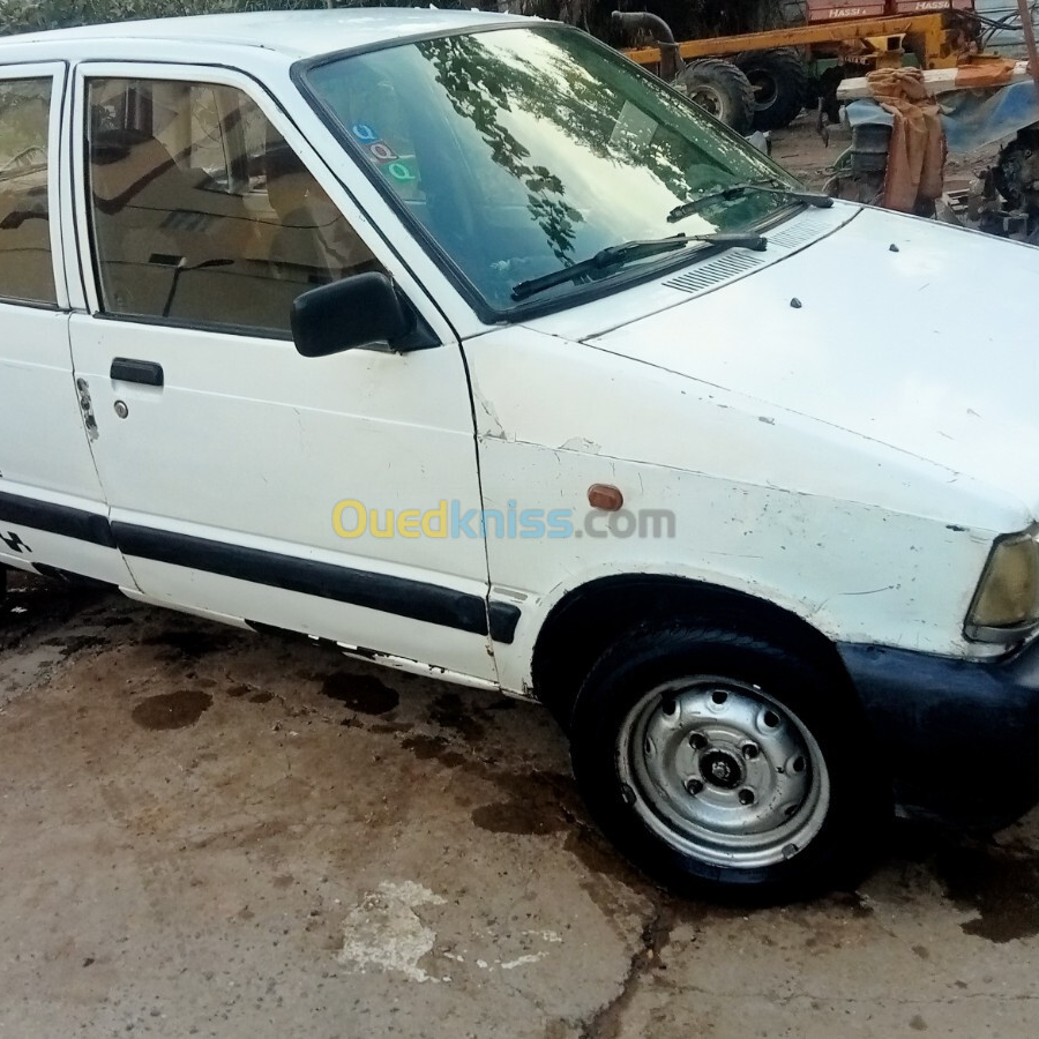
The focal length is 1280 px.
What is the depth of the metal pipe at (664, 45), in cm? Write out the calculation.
Edge pixels: (616, 10), (675, 78)
Real size ≈ 39.0 cm
Size in the image = √((675 − 616)² + (78 − 10)²) = 90 px
Depth = focal length × real size ÷ size in the image = 1280 × 39.0 ÷ 90 = 554.7 cm
